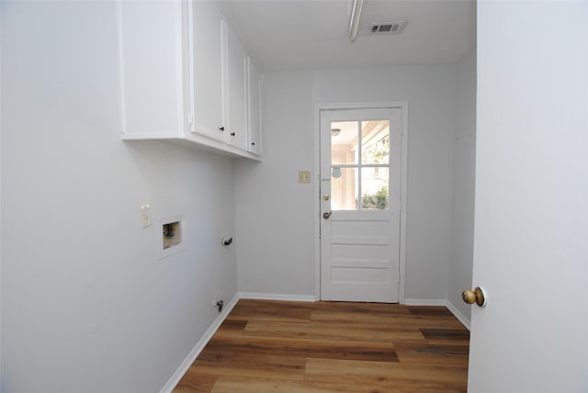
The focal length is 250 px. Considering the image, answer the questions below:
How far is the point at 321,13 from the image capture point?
5.58 ft

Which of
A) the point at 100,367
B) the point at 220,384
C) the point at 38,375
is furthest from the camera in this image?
the point at 220,384

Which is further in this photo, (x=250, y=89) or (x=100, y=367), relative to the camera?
(x=250, y=89)

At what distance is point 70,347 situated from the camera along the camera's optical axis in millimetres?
964

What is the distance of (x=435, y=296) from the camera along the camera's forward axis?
8.46 feet

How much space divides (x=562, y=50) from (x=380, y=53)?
202 centimetres

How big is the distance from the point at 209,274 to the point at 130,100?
1459 mm

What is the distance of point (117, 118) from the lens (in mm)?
1155

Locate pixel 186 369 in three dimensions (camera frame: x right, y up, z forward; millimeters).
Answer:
(-739, -1196, 1726)

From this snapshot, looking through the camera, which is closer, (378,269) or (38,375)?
(38,375)

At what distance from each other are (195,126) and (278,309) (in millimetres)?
2008

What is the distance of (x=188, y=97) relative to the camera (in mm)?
1219

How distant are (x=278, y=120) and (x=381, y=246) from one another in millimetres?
1702

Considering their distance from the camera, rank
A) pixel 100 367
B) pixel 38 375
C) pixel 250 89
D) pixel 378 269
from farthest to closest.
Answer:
pixel 378 269, pixel 250 89, pixel 100 367, pixel 38 375

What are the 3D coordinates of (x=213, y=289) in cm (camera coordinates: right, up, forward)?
(-70, -82, 219)

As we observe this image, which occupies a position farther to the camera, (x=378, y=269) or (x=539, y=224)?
(x=378, y=269)

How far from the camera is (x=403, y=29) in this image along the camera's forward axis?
1894 millimetres

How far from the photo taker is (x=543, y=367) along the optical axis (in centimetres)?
54

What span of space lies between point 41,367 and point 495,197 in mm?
1572

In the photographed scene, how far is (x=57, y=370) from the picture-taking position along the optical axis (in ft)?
3.01

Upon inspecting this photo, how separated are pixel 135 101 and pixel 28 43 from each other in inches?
14.9

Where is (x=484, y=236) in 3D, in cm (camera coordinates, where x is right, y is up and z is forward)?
(59, -12, 77)

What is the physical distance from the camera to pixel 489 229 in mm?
742
